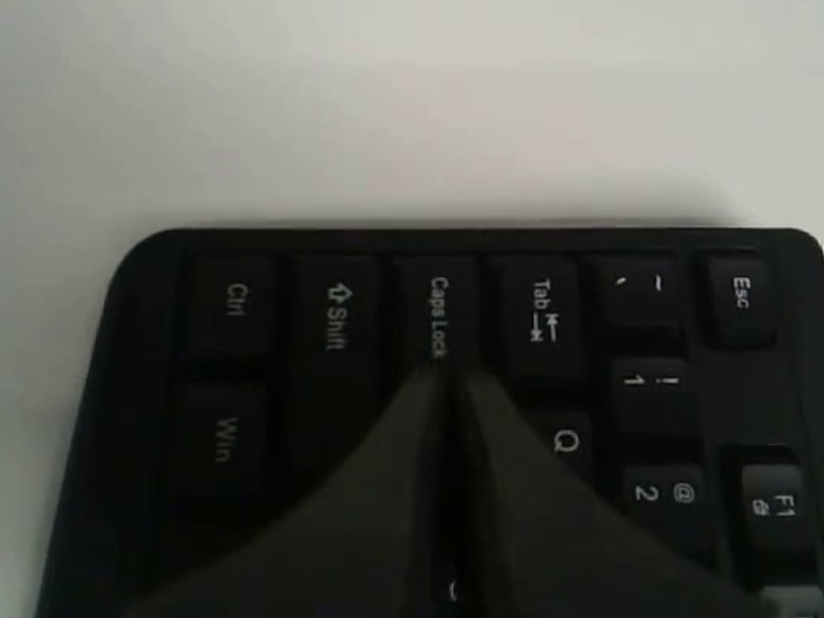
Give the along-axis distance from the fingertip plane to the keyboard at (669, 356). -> Roughly 2.3 cm
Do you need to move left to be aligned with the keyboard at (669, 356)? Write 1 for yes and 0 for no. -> 0
